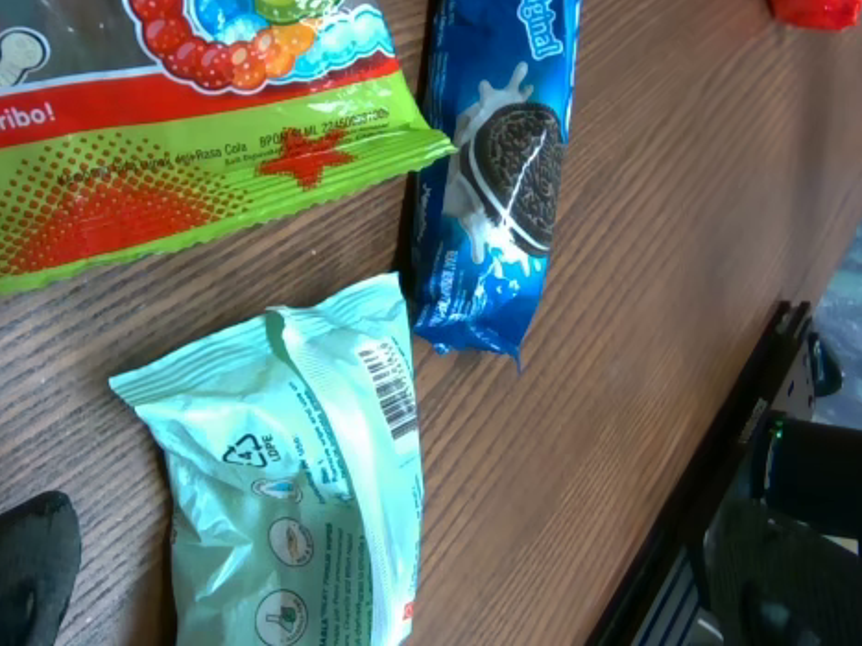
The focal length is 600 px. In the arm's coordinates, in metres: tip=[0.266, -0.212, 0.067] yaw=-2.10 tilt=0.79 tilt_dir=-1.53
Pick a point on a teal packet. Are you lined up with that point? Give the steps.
Teal packet: pixel (275, 406)
Spot straight below the gripper: (252, 463)
Error right in the image: about 0.005 m
Error up in the image: about 0.012 m
Image right, in the arm's axes = (cos(yaw), sin(yaw)) = (cos(-2.10), sin(-2.10)) = (-0.505, -0.863)
Image up, in the arm's axes = (-sin(yaw), cos(yaw)) = (0.863, -0.505)
Move = error right * image right + error up * image up = 0.005 * (-0.505, -0.863) + 0.012 * (0.863, -0.505) = (0.008, -0.010) m
New position = tip + move = (0.266, -0.212) + (0.008, -0.010) = (0.274, -0.222) m
Length of the move = sqrt(0.008^2 + (-0.010)^2) = 0.013 m
Lined up (within 0.02 m)? 0.013 < 0.02, so yes
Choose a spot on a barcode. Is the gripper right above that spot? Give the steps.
Barcode: pixel (381, 358)
Spot straight below the gripper: (252, 463)
Error right in the image: about 0.039 m
Error up in the image: about 0.018 m
Image right, in the arm's axes = (cos(yaw), sin(yaw)) = (cos(-2.10), sin(-2.10)) = (-0.505, -0.863)
Image up, in the arm's axes = (-sin(yaw), cos(yaw)) = (0.863, -0.505)
Move = error right * image right + error up * image up = 0.039 * (-0.505, -0.863) + 0.018 * (0.863, -0.505) = (-0.004, -0.043) m
New position = tip + move = (0.266, -0.212) + (-0.004, -0.043) = (0.262, -0.255) m
Length of the move = sqrt((-0.004)^2 + (-0.043)^2) = 0.043 m
Lined up (within 0.02 m)? 0.043 >= 0.02, so no
